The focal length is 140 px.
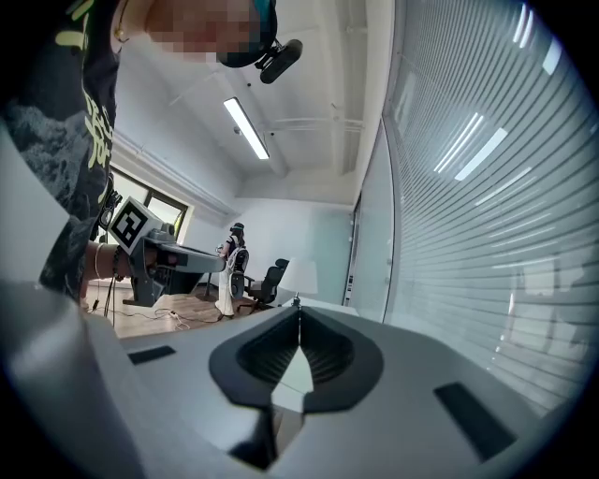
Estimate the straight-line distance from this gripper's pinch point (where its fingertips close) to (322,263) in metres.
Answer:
2.611

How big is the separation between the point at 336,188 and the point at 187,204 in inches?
125.25

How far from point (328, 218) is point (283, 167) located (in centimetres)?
152.8

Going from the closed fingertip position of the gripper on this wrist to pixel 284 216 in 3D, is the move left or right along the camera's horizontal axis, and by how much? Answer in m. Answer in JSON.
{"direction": "left", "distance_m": 0.342}

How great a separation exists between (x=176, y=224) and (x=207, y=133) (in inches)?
76.97

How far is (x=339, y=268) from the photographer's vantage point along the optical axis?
2.585m

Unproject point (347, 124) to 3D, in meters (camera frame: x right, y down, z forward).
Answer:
(0.732, -1.735, 1.734)

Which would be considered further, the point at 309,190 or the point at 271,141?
the point at 309,190

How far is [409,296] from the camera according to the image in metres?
0.465

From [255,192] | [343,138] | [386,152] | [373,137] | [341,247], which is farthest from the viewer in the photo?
[255,192]

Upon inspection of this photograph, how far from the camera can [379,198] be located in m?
0.940

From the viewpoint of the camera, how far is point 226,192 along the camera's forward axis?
318.7 centimetres

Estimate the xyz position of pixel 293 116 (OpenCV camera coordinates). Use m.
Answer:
(-0.098, -1.926, 1.799)

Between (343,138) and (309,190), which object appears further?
(309,190)

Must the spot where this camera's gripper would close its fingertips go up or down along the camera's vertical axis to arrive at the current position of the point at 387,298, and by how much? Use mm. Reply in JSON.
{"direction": "down", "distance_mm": 264}

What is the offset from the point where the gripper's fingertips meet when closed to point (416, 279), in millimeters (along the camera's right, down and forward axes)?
(458, 104, 330)

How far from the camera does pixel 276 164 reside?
2.773 metres

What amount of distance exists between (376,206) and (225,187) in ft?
11.121

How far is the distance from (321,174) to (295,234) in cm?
162.7

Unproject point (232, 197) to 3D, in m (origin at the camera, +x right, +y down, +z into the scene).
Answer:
(-1.780, -1.080, 3.441)

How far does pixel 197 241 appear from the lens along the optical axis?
8.807 feet

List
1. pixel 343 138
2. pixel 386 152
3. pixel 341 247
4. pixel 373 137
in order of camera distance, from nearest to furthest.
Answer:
pixel 386 152, pixel 373 137, pixel 343 138, pixel 341 247

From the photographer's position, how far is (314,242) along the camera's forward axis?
280.0 cm

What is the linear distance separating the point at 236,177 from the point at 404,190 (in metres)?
3.831

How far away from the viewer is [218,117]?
179.5 cm

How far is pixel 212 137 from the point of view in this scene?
7.543ft

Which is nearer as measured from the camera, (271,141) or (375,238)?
(375,238)
